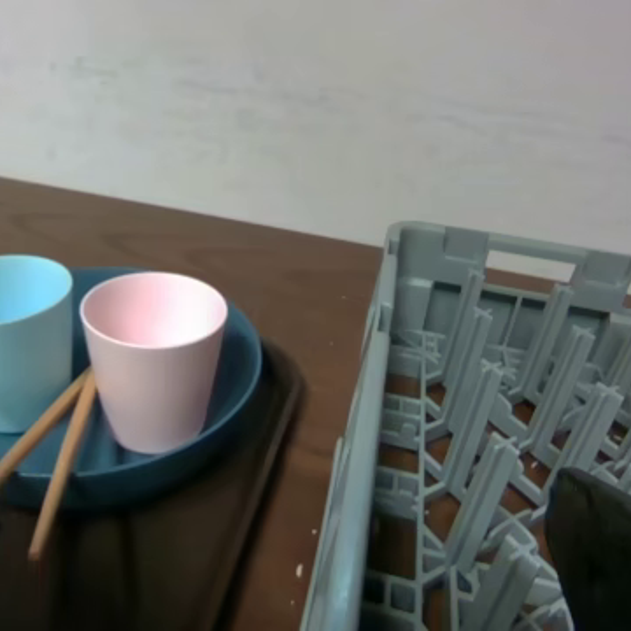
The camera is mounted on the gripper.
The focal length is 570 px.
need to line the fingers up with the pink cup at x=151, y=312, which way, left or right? Left
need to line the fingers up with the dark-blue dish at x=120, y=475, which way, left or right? Left
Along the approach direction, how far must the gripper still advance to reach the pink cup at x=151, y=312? 22.4 centimetres
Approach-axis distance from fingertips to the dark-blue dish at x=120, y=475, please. 13.8 centimetres
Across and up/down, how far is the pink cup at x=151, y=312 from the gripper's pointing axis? 6.2 centimetres left, then 6.4 centimetres down
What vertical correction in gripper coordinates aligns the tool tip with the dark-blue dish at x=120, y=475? 10.8 centimetres down
